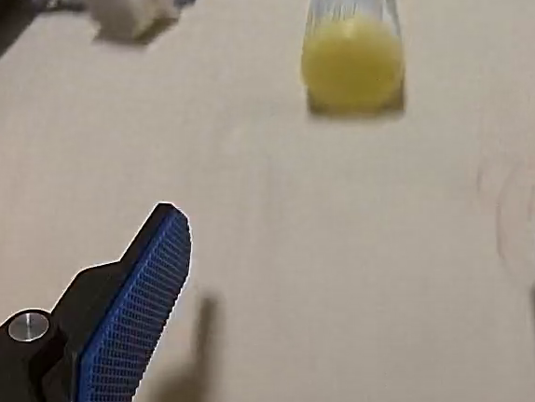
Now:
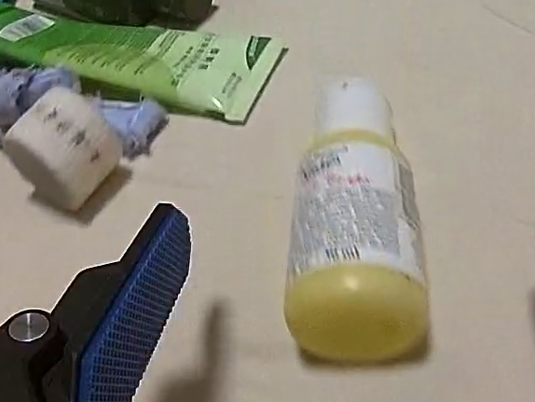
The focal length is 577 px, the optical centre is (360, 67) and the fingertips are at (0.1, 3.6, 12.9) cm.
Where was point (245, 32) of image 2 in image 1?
out of view
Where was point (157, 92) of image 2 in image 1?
out of view
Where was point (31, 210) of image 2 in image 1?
[94, 50]
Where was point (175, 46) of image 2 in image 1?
out of view
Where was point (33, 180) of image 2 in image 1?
[101, 19]
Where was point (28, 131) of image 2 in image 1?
out of view
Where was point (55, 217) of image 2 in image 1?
[116, 50]
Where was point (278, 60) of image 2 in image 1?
out of view
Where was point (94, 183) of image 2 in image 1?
[151, 19]
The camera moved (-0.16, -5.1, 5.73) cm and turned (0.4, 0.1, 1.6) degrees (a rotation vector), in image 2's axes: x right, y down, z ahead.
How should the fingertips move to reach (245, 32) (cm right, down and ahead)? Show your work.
Same point in image 1: out of view, so can't triangulate
Depth ≈ 23.2 cm
Right of the camera = (x − centre x) × depth / focal length = (245 − 360) × 23.2 / 577 = -4.6 cm
Down from the camera = (y − centre y) × depth / focal length = (32 − 67) × 23.2 / 577 = -1.4 cm
Offset = (right, down, depth) − fingertips = (-4.6, -1.4, 23.2) − (0.1, 3.6, 12.9) = (-4.7, -5.0, 10.3) cm
Between the fingers? no
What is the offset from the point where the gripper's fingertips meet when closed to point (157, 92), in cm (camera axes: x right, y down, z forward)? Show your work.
Same point in image 1: out of view, so can't triangulate
Depth ≈ 19.4 cm
Right of the camera ≈ -7.2 cm
Down from the camera ≈ 0.9 cm
Offset = (right, down, depth) − fingertips = (-7.2, 0.9, 19.4) − (0.1, 3.6, 12.9) = (-7.3, -2.7, 6.5) cm
Between the fingers? no
